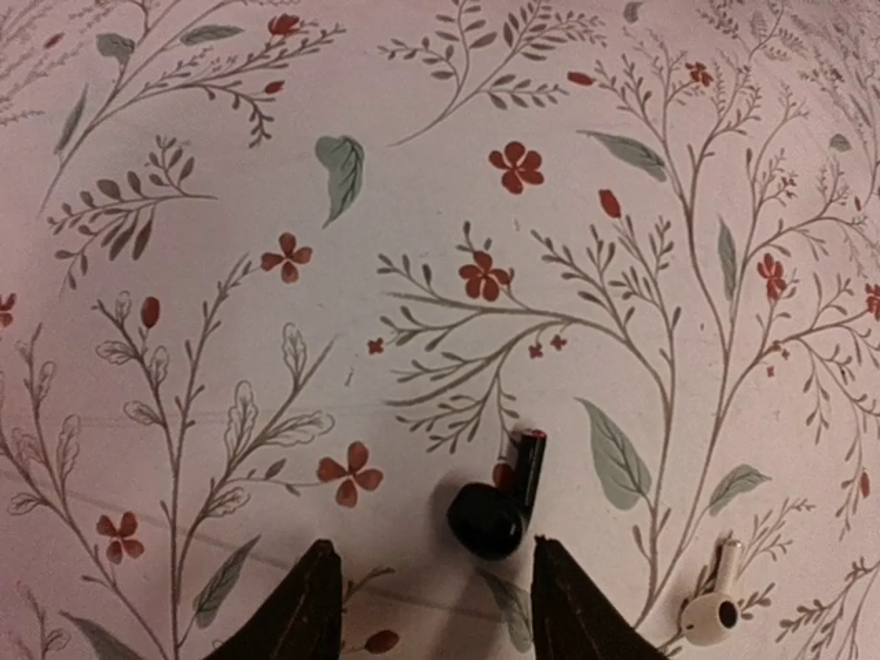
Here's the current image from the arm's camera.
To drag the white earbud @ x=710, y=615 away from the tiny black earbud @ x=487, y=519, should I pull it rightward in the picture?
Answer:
Yes
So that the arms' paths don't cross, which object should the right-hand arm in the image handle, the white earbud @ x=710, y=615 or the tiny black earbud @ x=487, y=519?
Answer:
The white earbud
